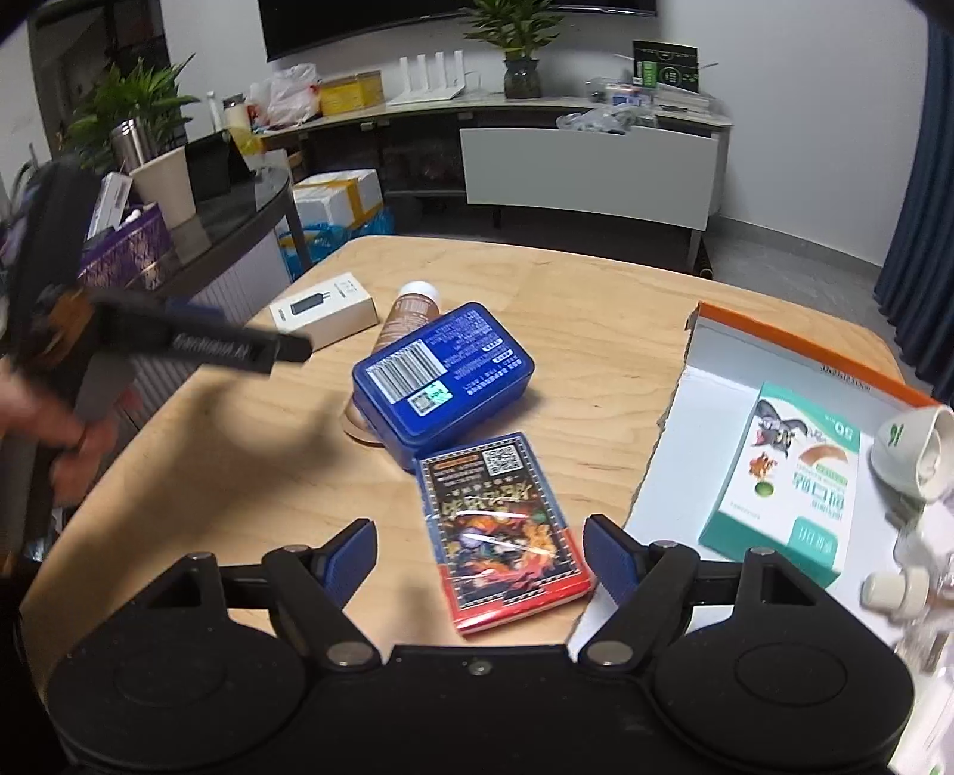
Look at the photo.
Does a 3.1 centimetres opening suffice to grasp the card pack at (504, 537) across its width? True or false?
False

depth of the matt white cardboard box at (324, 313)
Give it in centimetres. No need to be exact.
31 centimetres

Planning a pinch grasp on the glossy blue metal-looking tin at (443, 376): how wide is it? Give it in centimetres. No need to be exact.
6 centimetres

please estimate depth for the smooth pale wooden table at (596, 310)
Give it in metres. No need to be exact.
0.33 metres

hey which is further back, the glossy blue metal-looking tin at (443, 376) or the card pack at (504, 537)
The glossy blue metal-looking tin

